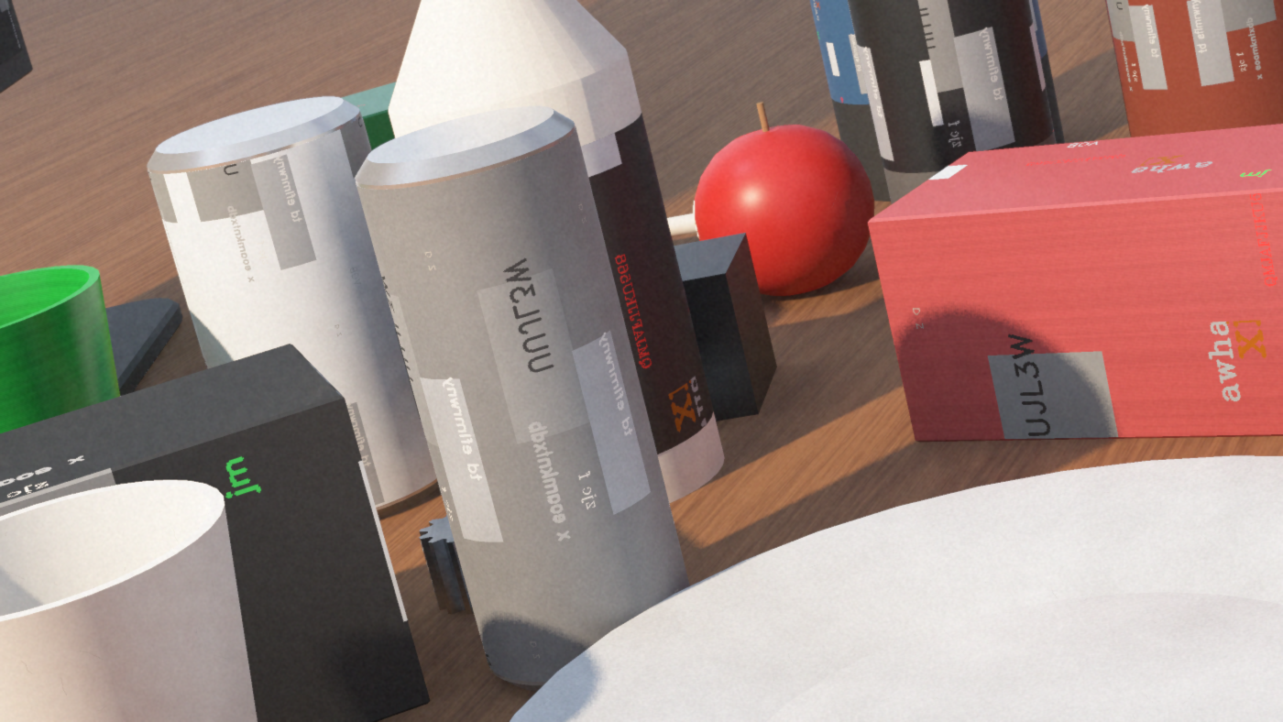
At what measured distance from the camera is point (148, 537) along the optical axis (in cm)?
55.3

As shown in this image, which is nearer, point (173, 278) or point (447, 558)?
point (447, 558)

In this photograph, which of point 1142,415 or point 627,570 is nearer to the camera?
point 627,570

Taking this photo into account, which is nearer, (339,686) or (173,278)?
(339,686)

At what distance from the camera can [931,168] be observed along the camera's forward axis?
33.46 inches

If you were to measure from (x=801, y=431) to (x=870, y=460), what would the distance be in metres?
0.043

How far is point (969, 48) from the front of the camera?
834 mm

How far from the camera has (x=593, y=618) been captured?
1.948 ft

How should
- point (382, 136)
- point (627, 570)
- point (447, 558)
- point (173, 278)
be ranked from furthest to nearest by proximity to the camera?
1. point (173, 278)
2. point (382, 136)
3. point (447, 558)
4. point (627, 570)

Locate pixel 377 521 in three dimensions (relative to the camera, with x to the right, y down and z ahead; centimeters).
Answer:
(-6.3, 3.9, 60.4)

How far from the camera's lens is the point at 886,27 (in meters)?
0.840

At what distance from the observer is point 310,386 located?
1.999ft

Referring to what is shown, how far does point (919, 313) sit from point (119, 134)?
1068 mm

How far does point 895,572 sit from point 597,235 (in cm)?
10.7

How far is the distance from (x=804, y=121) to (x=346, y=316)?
1.562 ft

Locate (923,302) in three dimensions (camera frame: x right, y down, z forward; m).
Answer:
(0.078, -0.016, 0.697)

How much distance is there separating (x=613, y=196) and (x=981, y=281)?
104 mm

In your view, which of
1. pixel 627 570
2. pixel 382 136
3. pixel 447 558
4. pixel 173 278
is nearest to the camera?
pixel 627 570

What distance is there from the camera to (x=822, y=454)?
725 millimetres

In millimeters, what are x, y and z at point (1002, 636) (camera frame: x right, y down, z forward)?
(81, 62, 566)

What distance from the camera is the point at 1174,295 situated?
655 millimetres

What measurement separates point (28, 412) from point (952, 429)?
259 millimetres

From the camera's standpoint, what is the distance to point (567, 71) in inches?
26.92
